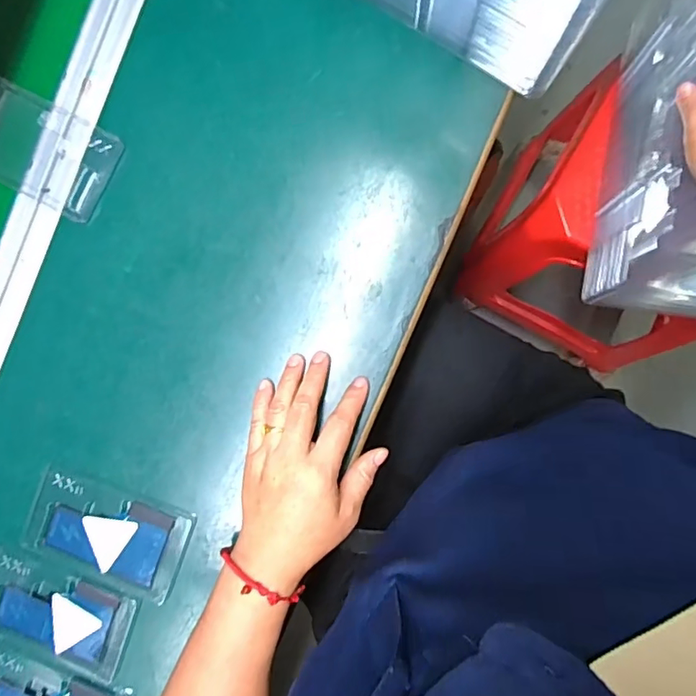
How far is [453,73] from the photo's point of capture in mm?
408

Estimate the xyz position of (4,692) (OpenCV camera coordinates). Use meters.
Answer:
(-0.281, 0.282, 0.404)

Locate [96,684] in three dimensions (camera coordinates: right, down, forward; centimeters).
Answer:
(-20.1, 26.9, 39.9)

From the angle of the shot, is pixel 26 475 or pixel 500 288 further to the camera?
pixel 500 288

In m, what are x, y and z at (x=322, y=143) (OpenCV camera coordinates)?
(-0.020, -0.157, 0.411)

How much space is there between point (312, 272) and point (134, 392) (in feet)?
0.56

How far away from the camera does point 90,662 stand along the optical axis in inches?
15.75

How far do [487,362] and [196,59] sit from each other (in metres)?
0.38

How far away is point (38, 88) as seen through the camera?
1.390 feet

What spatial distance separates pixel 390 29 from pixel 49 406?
39.5 cm

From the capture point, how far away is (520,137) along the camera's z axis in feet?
3.78

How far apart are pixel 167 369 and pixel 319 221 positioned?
16.8 centimetres

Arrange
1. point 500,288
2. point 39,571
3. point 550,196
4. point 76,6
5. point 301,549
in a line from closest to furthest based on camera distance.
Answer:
point 301,549
point 39,571
point 76,6
point 550,196
point 500,288

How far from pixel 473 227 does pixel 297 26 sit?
2.334 feet

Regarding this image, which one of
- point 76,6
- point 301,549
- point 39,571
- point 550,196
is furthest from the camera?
point 550,196

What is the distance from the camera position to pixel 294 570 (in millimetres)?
360

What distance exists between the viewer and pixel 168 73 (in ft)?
1.36

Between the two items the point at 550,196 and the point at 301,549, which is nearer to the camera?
the point at 301,549

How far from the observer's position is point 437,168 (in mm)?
409

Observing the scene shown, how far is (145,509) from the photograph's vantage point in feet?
1.32

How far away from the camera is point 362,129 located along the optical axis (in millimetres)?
407

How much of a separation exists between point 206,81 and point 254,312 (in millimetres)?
185
